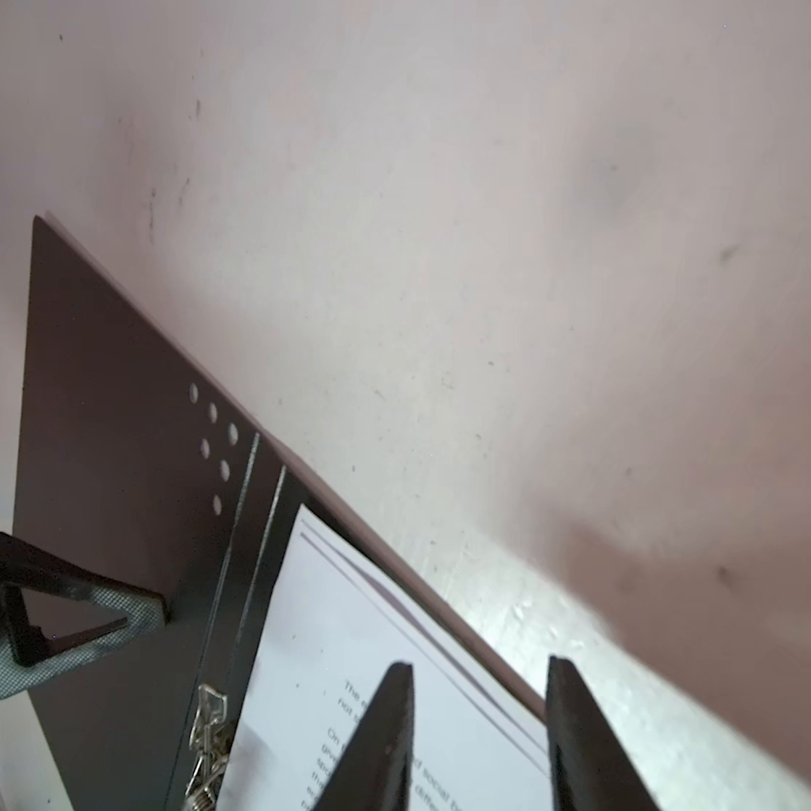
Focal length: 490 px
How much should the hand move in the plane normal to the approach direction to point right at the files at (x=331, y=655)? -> Left: 4.4 cm, down: 4.7 cm
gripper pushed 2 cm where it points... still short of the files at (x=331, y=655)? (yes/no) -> Yes
